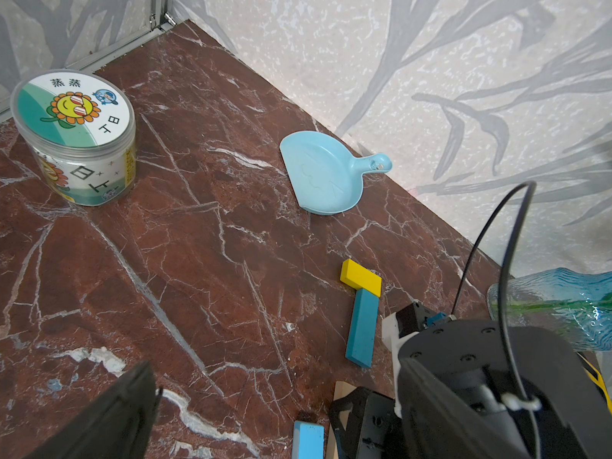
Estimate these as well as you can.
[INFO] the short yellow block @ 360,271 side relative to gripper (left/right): right
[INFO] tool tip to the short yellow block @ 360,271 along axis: 9.5in
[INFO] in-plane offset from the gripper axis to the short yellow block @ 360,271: 4.9in right, 5.2in down
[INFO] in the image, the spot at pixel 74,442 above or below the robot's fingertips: below
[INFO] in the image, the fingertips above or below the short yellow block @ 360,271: below
